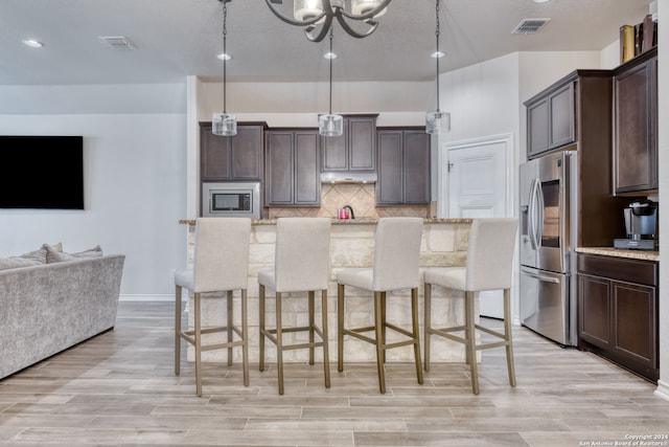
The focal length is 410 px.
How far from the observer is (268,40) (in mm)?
3873

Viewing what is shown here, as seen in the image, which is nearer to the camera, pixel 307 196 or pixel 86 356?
pixel 86 356

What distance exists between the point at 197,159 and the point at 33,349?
2.73m

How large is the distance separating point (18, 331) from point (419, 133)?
4708mm

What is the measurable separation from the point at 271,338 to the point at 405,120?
411cm

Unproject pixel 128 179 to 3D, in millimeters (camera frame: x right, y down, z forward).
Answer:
(-2830, -602, 5562)

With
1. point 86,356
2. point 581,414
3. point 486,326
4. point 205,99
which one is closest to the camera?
point 581,414

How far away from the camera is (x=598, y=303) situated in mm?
3074

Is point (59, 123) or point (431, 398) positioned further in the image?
point (59, 123)

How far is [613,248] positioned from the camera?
3133 mm

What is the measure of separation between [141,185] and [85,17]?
2511 millimetres

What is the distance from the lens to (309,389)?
8.21 ft

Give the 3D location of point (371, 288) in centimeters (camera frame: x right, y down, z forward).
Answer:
(23, 40, 248)

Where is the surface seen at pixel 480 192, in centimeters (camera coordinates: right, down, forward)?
(163, -35, 452)

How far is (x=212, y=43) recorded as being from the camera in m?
3.93

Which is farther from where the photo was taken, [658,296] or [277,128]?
[277,128]

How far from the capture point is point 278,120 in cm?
578

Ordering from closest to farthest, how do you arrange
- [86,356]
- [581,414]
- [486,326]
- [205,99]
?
[581,414], [86,356], [486,326], [205,99]

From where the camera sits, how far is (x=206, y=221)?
2.40 m

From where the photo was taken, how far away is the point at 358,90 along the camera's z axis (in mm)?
5297

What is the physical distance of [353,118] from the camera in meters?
5.47

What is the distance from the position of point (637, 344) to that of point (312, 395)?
85.0 inches

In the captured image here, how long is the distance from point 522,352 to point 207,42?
3.95 meters
